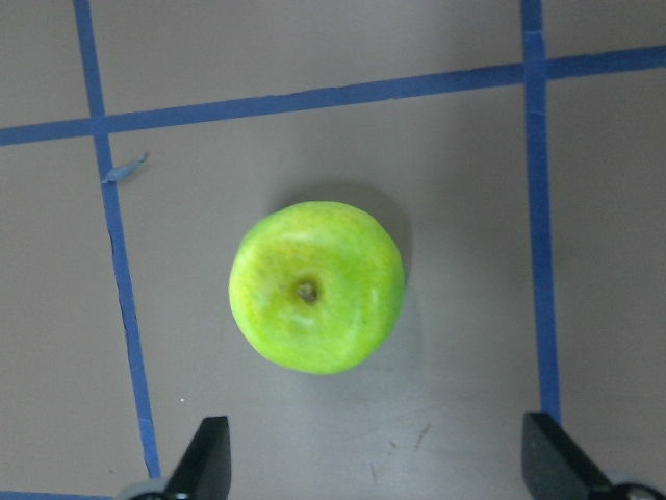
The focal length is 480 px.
**Question:** Report the depth value at the green apple at column 317, row 276. (in mm)
**Answer:** Approx. 204 millimetres.

**Question:** gripper to the green apple at column 317, row 276: go left or go right?
**Answer:** Left.

**Question:** Given the wrist camera frame, should the end effector be moved up or down to point directly at the green apple at column 317, row 276?
**Answer:** Up.

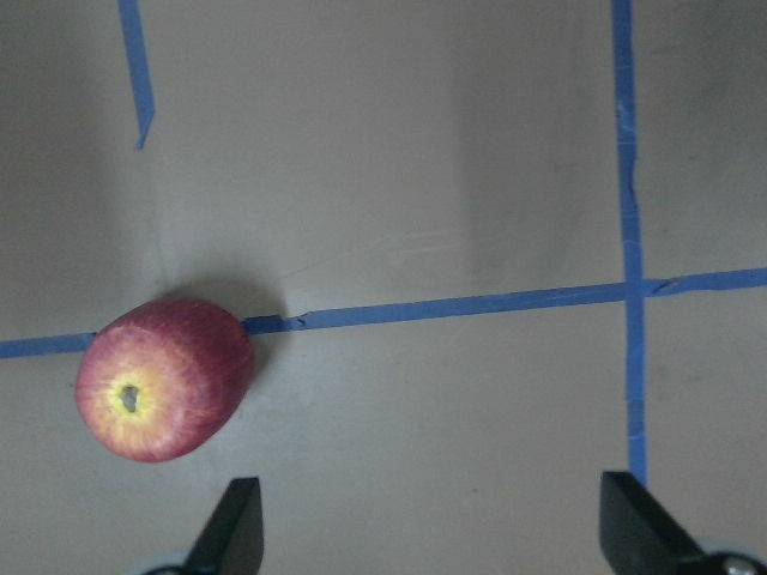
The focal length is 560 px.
**Question:** Report the depth value at the apple at column 163, row 376. (in mm)
**Answer:** Approx. 247 millimetres.

**Question:** gripper to the apple at column 163, row 376: go left or go right?
**Answer:** Left.

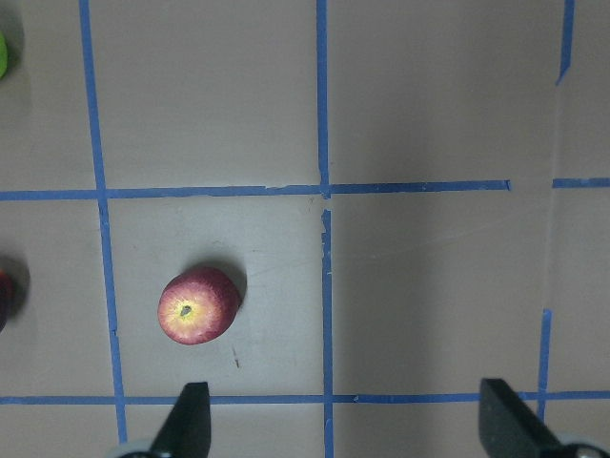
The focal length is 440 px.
**Question:** Report the depth value at the apple at column 200, row 302. (in mm)
**Answer:** Approx. 427 millimetres.

**Question:** gripper to the apple at column 200, row 302: go left or go right?
**Answer:** Left.

